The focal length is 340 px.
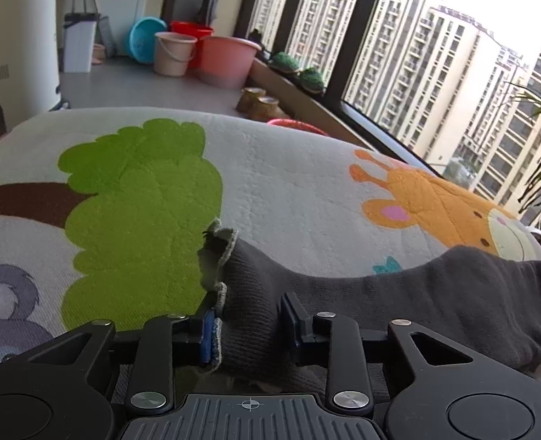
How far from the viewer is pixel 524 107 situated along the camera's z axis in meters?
0.98

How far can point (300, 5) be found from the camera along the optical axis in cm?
191.3

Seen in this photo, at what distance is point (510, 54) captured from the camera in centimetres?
97.3

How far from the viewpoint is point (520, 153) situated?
1.03 m

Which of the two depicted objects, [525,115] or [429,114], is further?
[429,114]

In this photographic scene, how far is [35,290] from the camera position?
15.7cm

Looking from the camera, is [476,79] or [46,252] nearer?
[46,252]

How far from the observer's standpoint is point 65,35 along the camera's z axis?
1619mm

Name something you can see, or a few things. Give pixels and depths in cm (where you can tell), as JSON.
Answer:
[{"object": "dark grey knitted sock", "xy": [408, 304]}, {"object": "quilted cartoon-print mat", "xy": [293, 188], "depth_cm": 30.8}]

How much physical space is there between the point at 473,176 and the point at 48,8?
1448mm

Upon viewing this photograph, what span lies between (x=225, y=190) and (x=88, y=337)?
20.6cm

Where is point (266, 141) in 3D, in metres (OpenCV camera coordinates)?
(-0.004, -0.082, 0.356)

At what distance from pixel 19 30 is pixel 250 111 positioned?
145.6cm

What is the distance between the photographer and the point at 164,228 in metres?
0.23

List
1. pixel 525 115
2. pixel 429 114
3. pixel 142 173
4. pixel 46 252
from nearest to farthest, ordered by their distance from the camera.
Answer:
pixel 46 252
pixel 142 173
pixel 525 115
pixel 429 114

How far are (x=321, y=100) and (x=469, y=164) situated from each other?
86.1 centimetres

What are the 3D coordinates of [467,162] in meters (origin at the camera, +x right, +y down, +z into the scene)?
(0.808, -0.231, 1.238)

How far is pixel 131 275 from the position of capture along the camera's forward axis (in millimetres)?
191
